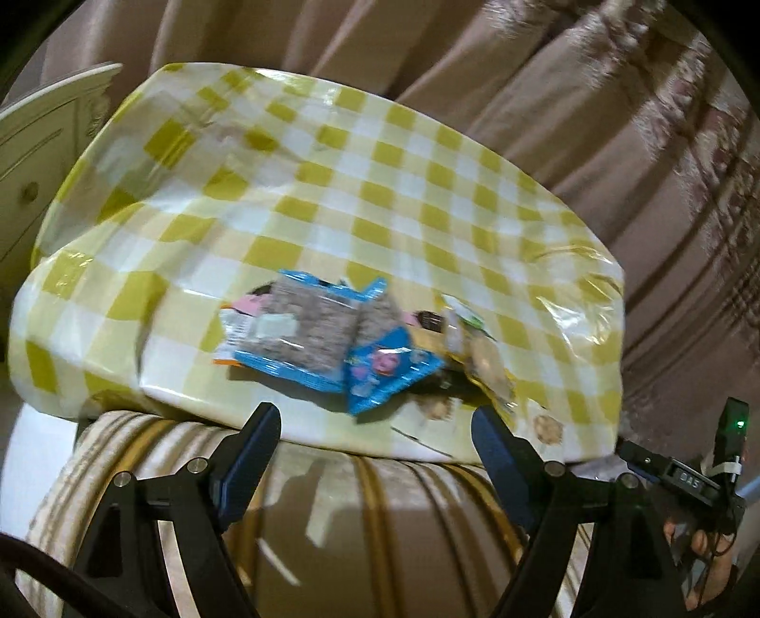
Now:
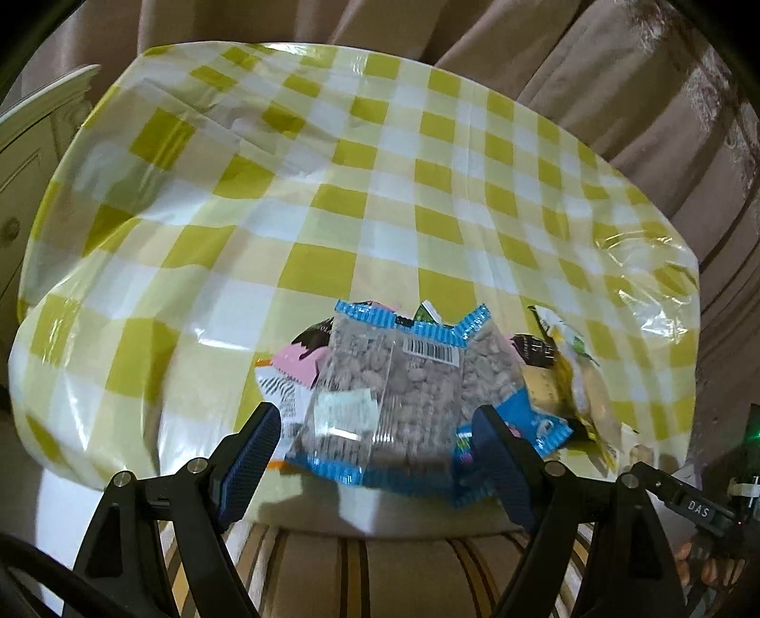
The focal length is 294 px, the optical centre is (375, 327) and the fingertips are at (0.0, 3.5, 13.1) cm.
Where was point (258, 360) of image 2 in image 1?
[223, 305]
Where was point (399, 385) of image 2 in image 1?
[312, 315]
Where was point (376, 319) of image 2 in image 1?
[305, 279]
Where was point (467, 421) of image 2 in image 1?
[360, 347]
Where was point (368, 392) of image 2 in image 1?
[291, 315]
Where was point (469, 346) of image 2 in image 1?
[369, 303]
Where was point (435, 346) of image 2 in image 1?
[343, 298]
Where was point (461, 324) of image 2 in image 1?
[366, 290]
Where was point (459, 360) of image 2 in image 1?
[358, 307]
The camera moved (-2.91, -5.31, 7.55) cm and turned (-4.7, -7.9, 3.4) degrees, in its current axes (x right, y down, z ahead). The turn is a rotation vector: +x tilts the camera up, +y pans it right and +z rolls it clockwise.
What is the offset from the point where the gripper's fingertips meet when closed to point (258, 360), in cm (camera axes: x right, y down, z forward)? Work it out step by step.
In image 1: (223, 305)
Lens distortion: large, but it has little effect on this depth
Corrected for the turn = (223, 305) rotated by (4.7, 7.9, -3.4) degrees = (269, 290)
Shift in y = 290 - 360 = -70 px
Pixels from centre = 290 - 327 = -37 px
Depth = (focal length × move down - pixels from centre × move ahead) / shift = (294 × (-5.31) - (-37) × 7.55) / (-70) = (-1561.14 - (-279.35)) / (-70) = -1281.79 / (-70) = 18.3 cm
Right of the camera ≈ -7.7 cm
Down from the camera ≈ 2.2 cm
Offset = (right, down, depth) - fingertips = (-7.7, 2.2, 18.3) - (0.0, 3.5, 13.1) = (-7.7, -1.3, 5.2) cm
If I closed now, would that point be between the fingertips? no
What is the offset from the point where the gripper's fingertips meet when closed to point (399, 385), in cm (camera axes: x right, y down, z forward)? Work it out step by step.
In image 1: (312, 315)
Lens distortion: small
Corrected for the turn = (312, 315) rotated by (4.7, 7.9, -3.4) degrees = (352, 294)
Shift in y = 294 - 385 = -91 px
Pixels from centre = 294 - 327 = -33 px
Depth = (focal length × move down - pixels from centre × move ahead) / shift = (294 × (-5.31) - (-33) × 7.55) / (-91) = (-1561.14 - (-249.15)) / (-91) = -1311.99 / (-91) = 14.4 cm
Right of the camera = (x - centre x) × depth / focal length = (399 - 375) × 14.4 / 294 = 1.2 cm
Down from the camera = (y - centre y) × depth / focal length = (385 - 327) × 14.4 / 294 = 2.8 cm
Offset = (right, down, depth) - fingertips = (1.2, 2.8, 14.4) - (0.0, 3.5, 13.1) = (1.2, -0.7, 1.3) cm
If I closed now, would that point be between the fingertips? maybe
